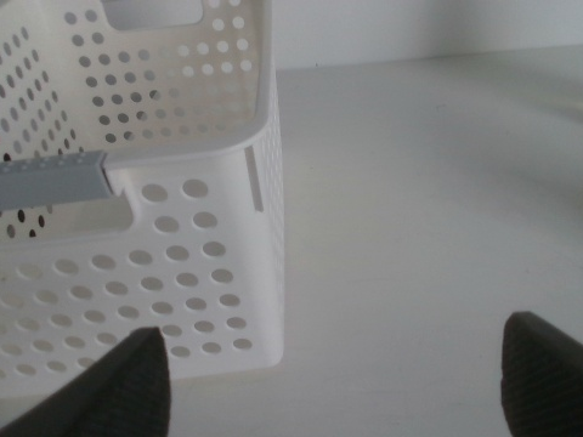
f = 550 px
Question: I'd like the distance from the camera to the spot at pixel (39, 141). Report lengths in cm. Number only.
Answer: 38.2

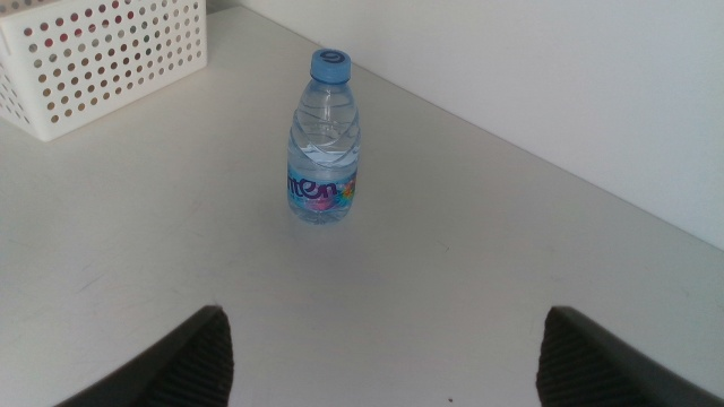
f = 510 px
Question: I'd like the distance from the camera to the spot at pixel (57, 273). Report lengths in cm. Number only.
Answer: 42.8

